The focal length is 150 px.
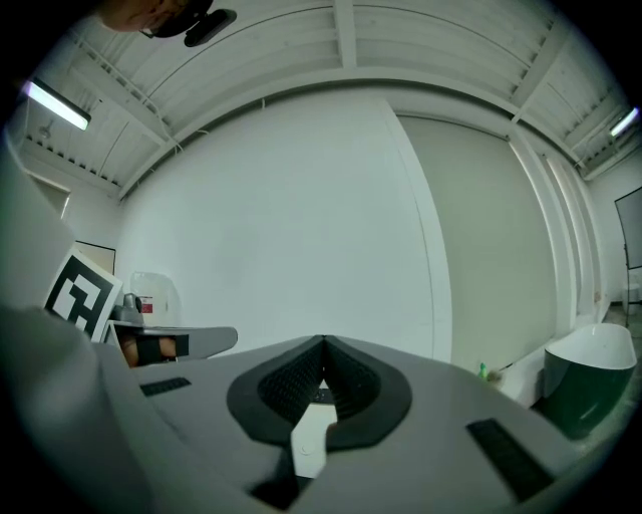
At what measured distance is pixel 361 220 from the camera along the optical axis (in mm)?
639

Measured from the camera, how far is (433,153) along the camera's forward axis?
32.67 inches

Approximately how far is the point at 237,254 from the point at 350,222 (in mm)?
573

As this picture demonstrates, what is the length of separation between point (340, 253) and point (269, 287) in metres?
0.347

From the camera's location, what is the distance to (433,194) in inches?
30.07

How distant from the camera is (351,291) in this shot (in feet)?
1.941

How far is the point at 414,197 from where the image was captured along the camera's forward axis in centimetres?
62.0

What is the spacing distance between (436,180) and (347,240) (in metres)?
0.782

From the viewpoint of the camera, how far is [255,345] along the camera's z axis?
1.999ft

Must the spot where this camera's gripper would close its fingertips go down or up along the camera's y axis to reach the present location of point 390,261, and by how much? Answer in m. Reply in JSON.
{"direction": "up", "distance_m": 0.035}

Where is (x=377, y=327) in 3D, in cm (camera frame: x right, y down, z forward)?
(21.9, 28.0, 55.0)

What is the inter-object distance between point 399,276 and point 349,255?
22.3 centimetres

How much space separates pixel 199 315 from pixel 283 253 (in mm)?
626

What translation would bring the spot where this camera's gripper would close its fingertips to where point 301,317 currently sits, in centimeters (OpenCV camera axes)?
(-8.1, 19.9, 49.6)

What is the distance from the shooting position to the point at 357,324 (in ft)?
1.852

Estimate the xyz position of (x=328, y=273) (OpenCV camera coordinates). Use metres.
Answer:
(0.025, 0.067, 0.619)

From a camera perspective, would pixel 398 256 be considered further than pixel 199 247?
No

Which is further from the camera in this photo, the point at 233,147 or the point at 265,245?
the point at 233,147

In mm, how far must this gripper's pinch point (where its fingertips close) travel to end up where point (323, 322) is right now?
525

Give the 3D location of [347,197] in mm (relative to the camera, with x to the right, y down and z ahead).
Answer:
(116, -278, 670)

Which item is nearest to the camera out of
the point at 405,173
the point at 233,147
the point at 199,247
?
the point at 405,173

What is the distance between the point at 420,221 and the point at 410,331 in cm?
47.2

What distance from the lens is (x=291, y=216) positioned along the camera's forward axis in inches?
27.36

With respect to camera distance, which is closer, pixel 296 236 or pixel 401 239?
pixel 401 239

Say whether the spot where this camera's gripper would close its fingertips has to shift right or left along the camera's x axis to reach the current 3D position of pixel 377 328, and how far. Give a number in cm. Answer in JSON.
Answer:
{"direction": "right", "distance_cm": 22.6}

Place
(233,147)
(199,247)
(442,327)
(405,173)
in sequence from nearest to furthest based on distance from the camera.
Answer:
(442,327), (405,173), (199,247), (233,147)

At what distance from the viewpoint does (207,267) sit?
0.726 meters
